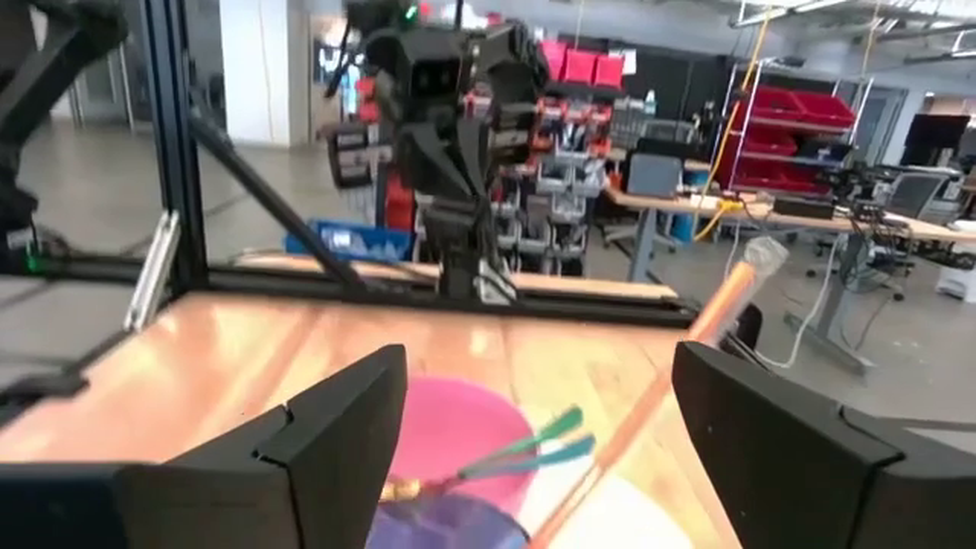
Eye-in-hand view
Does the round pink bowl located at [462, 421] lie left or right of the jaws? left
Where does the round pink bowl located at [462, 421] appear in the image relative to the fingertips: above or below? below
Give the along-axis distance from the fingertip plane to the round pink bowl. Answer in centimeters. 22.8cm
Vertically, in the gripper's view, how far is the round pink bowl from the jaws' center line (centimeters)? 18.7cm down
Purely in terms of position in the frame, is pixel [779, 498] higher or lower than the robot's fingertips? lower
